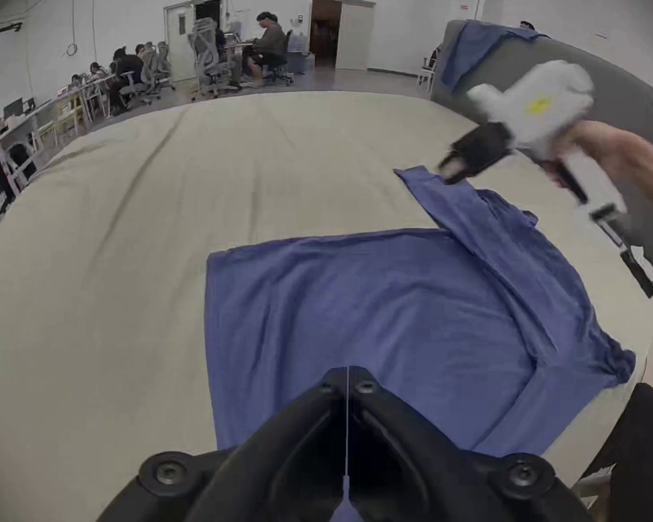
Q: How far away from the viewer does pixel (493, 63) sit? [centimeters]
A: ~69.3 centimeters
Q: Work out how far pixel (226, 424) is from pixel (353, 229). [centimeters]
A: ~28.8 centimeters
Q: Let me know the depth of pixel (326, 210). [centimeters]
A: ~38.6 centimeters
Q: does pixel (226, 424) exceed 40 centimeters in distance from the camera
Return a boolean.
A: false
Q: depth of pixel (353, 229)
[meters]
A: ~0.361 meters
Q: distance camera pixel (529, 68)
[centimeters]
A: ~55.5 centimeters
